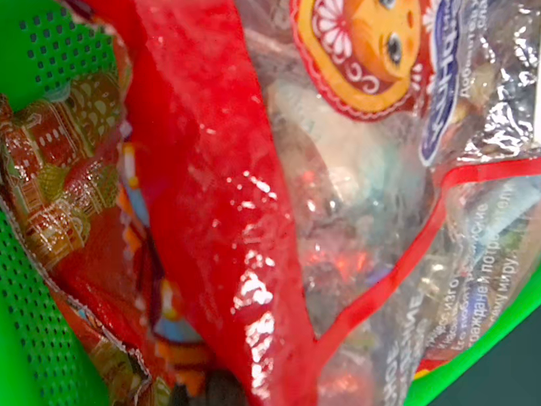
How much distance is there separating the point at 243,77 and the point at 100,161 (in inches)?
7.44

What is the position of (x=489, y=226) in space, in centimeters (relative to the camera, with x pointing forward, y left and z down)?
(16.0, -7.1, 0.6)

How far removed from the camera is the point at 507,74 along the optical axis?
0.15m

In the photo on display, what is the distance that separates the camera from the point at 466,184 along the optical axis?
14.9cm

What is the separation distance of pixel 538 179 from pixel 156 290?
143 mm

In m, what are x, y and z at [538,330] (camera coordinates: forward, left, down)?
(0.414, -0.218, 0.096)

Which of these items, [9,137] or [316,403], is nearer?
[316,403]

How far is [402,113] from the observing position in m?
0.11

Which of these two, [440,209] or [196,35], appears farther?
[440,209]

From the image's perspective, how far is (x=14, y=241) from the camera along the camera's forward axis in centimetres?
22.1

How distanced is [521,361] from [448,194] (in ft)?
1.05

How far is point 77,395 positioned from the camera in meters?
0.23

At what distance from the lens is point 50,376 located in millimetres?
207

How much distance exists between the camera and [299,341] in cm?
8.4

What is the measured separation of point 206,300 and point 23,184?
0.671ft

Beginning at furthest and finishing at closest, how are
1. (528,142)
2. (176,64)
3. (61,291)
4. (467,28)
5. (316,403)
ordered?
1. (61,291)
2. (528,142)
3. (467,28)
4. (316,403)
5. (176,64)

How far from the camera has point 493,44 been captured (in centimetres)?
14.2

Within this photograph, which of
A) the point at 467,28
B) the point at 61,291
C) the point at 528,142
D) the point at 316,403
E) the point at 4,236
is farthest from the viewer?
the point at 61,291

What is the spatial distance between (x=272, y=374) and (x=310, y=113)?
4.7 centimetres

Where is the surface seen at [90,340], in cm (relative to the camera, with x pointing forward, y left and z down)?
(25.5, 10.6, 7.5)

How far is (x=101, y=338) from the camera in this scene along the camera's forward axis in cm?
25.4

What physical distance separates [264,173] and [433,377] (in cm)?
21.0

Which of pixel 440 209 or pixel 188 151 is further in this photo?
pixel 440 209
